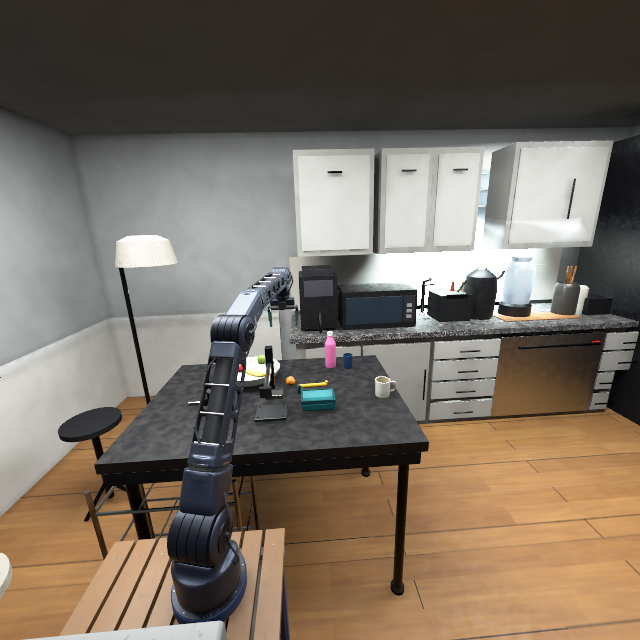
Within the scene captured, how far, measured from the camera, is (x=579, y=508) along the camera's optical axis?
6.668 ft

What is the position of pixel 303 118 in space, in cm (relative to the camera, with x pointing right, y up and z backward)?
(-14.7, 179.0, -273.8)

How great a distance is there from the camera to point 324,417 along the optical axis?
1474mm

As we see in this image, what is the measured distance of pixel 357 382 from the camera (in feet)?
5.923

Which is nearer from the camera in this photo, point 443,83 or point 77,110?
point 443,83

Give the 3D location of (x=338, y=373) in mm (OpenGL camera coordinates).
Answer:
(116, -335, -1928)

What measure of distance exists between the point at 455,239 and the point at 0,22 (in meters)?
3.066

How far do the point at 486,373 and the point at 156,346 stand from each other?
3.450 m

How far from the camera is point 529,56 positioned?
1851mm

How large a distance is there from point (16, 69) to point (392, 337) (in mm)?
3027

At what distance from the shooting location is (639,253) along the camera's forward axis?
9.103 feet

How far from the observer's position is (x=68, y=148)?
9.709 ft

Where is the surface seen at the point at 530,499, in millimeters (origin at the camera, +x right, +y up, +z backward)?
(1442, -1229, -2111)

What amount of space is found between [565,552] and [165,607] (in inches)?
83.38

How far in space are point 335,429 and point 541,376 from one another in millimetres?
2481

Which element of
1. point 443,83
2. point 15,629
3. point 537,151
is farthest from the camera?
point 537,151

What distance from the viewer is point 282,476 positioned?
2.378 m

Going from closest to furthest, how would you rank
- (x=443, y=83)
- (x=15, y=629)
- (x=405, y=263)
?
(x=15, y=629) < (x=443, y=83) < (x=405, y=263)

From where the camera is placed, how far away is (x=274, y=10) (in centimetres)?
140.4

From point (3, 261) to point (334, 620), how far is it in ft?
10.294

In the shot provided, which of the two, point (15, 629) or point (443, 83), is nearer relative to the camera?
point (15, 629)

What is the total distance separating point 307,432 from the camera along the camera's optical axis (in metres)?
1.367

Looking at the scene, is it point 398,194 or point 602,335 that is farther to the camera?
point 602,335
